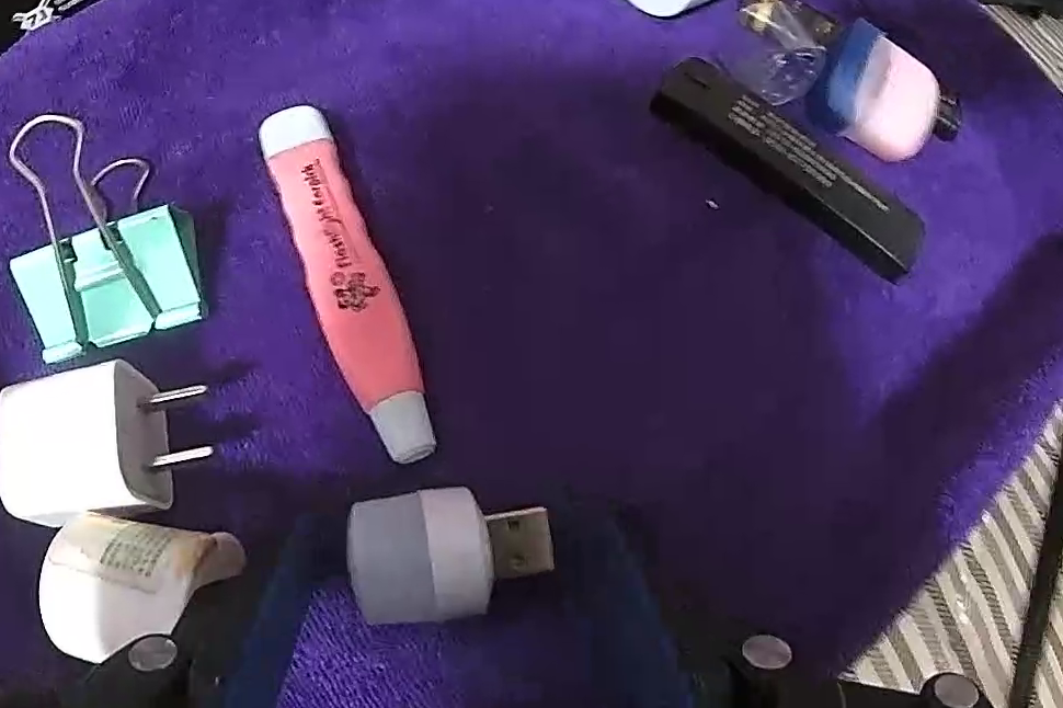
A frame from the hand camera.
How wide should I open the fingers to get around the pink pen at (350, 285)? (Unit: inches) 0.6 inches
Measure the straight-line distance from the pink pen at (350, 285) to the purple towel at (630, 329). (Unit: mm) 60 millimetres
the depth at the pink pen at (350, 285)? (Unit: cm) 13.2 centimetres
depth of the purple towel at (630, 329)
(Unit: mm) 142 millimetres
